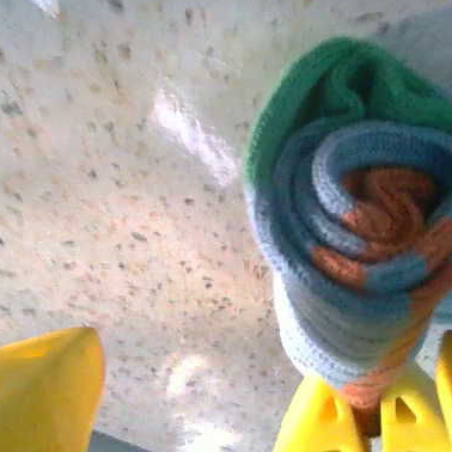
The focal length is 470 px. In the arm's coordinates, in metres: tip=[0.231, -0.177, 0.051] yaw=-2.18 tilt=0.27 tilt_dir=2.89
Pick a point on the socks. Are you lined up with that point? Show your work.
Socks: pixel (370, 221)
Spot straight below the gripper: (253, 206)
Gap right in the image ≈ 0.018 m
Gap up in the image ≈ 0.031 m (measured parallel to the ground, though from here the point appears below the landing spot)
Image right, in the arm's axes = (cos(yaw), sin(yaw)) = (cos(-2.18), sin(-2.18)) = (-0.572, -0.820)
Image up, in the arm's axes = (-sin(yaw), cos(yaw)) = (0.820, -0.572)
Move = gap right * image right + gap up * image up = 0.018 * (-0.572, -0.820) + 0.031 * (0.820, -0.572) = (0.015, -0.032) m
New position = tip + move = (0.231, -0.177) + (0.015, -0.032) = (0.246, -0.209) m
Length of the move = sqrt(0.015^2 + (-0.032)^2) = 0.035 m
Lined up (within 0.02 m)? 0.035 >= 0.02, so no
